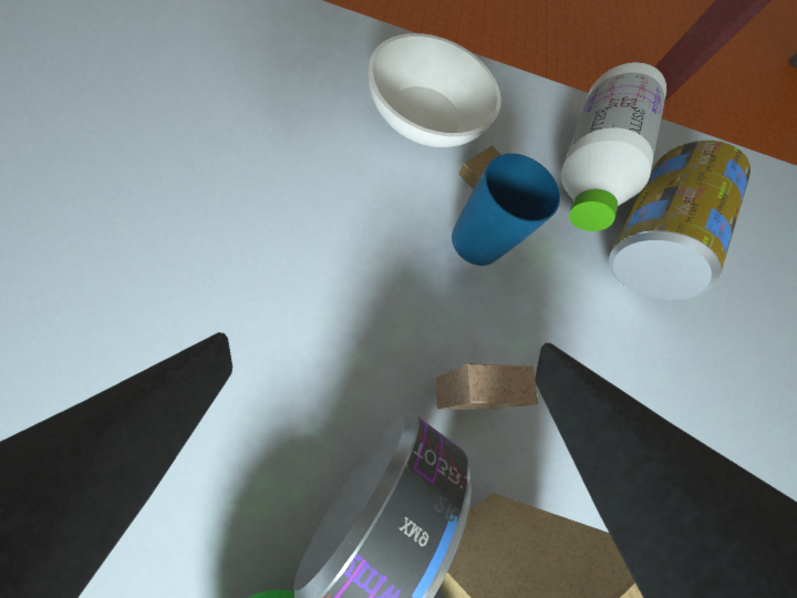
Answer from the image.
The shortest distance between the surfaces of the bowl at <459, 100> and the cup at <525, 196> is 4 centimeters.
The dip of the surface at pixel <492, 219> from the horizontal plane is 88°.
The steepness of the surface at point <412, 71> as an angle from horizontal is 44°.
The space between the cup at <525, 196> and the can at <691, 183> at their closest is 7 centimeters.
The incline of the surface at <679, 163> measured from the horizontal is 59°.
